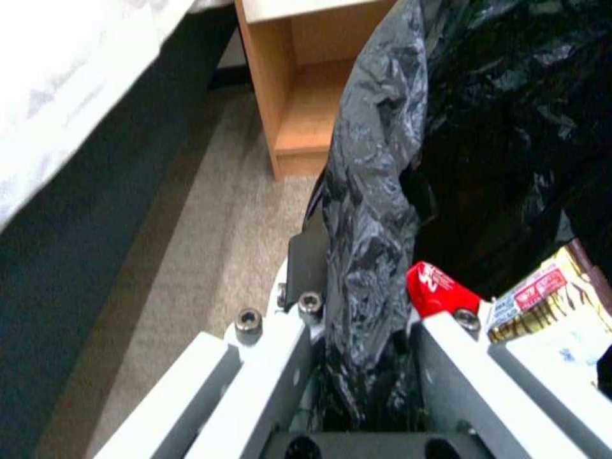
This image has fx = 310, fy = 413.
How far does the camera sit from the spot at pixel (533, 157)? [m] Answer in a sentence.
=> The camera is 0.196 metres from the spot at pixel (533, 157).
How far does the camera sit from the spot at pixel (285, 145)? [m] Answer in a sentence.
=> The camera is 0.710 metres from the spot at pixel (285, 145).
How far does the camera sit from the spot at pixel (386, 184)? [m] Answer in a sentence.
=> The camera is 0.091 metres from the spot at pixel (386, 184).
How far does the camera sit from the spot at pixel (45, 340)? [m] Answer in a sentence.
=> The camera is 0.312 metres from the spot at pixel (45, 340).
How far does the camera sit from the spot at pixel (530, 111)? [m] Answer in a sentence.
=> The camera is 0.179 metres from the spot at pixel (530, 111).
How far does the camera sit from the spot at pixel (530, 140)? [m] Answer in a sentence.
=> The camera is 0.189 metres from the spot at pixel (530, 140).
